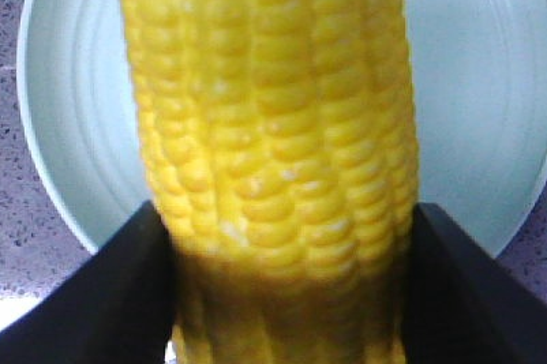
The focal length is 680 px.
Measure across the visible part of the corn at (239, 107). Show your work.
True span ~ 4.2 cm
Opposite edges: (139, 116), (411, 93)
Span in pixels = sqrt((411 - 139)**2 + (116 - 93)**2) = 273 px
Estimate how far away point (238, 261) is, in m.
0.10
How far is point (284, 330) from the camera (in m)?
0.11
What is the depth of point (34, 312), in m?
0.08
